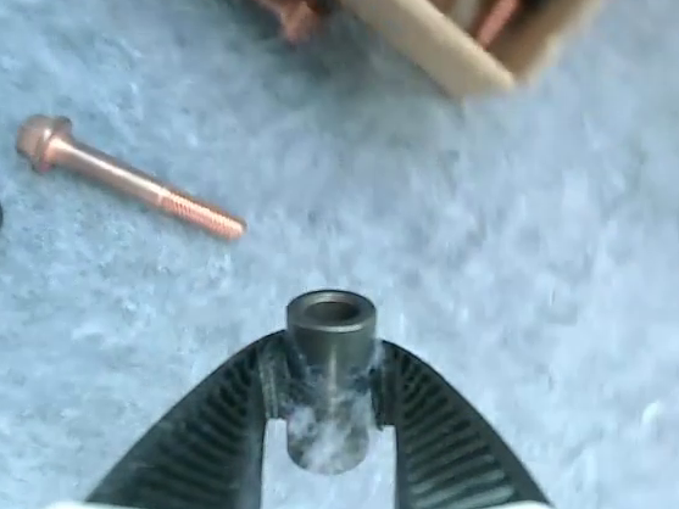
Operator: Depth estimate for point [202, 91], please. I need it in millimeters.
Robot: ~184 millimeters
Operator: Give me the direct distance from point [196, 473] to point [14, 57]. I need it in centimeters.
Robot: ~15.9 centimeters
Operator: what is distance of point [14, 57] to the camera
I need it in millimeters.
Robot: ~180 millimeters
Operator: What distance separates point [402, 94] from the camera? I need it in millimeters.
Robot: ~186 millimeters
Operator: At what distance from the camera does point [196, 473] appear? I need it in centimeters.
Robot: ~8.6 centimeters
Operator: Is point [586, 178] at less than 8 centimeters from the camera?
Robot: No
